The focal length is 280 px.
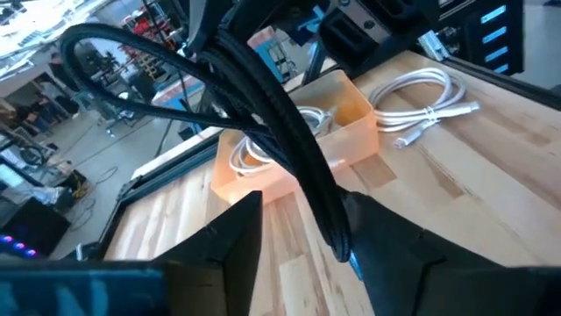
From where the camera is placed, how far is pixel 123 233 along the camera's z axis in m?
0.593

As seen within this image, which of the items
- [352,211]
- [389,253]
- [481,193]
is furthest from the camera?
[481,193]

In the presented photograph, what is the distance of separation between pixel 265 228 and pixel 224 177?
110mm

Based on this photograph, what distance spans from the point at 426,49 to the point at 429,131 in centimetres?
22.4

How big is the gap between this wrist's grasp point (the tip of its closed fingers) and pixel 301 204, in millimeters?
296

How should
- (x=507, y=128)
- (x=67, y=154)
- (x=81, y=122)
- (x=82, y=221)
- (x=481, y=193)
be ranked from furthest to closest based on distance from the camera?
(x=81, y=122)
(x=67, y=154)
(x=82, y=221)
(x=507, y=128)
(x=481, y=193)

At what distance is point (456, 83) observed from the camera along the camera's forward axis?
41.5 centimetres

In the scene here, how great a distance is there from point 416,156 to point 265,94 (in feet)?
1.075

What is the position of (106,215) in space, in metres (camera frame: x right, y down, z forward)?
(-1.861, 0.578, 2.978)

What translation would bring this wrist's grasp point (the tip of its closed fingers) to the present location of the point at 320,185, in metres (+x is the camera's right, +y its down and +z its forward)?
(0.002, -0.011, -0.016)

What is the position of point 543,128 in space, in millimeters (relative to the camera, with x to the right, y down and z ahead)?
(284, -35, 305)

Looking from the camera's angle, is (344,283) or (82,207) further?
(82,207)

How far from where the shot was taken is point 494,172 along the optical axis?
29.6 cm

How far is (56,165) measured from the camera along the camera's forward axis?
409.4cm

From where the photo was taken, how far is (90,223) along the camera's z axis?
302.3 cm

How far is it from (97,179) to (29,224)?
120.1 centimetres

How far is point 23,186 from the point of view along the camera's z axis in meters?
3.401

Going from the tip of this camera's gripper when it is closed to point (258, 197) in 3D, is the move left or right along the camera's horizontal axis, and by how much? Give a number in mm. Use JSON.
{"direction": "left", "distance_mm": 19}

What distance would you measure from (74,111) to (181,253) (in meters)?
6.202

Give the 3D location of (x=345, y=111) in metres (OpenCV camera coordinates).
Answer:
(0.111, -0.087, 0.500)

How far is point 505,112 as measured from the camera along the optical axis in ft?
1.134

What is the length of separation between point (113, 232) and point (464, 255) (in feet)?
2.287

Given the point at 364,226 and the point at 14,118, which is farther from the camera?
the point at 14,118

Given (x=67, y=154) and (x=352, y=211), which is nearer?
(x=352, y=211)

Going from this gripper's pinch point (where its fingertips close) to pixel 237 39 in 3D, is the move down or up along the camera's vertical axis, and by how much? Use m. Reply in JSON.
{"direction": "up", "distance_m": 0.057}

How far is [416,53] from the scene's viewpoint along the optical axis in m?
0.572

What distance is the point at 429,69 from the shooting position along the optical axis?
1.505ft
